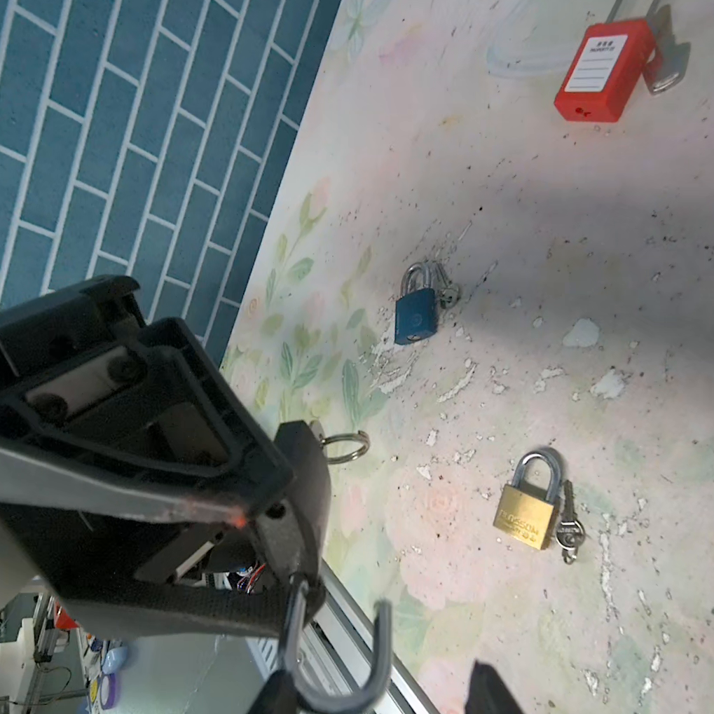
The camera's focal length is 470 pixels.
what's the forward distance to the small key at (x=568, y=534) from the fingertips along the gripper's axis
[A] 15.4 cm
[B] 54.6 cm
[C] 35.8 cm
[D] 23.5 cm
A

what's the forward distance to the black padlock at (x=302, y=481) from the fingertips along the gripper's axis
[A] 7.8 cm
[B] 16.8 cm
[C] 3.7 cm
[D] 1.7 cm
C

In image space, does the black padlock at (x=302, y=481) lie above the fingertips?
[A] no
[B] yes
B

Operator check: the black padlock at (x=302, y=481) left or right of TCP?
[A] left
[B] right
A

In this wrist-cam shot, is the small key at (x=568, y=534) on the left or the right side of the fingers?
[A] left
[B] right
B

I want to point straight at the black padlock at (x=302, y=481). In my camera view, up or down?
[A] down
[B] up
B

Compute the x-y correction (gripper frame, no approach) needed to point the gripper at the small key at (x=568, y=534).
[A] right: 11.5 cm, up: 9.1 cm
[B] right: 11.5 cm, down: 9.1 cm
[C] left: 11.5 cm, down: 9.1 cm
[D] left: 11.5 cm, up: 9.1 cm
B

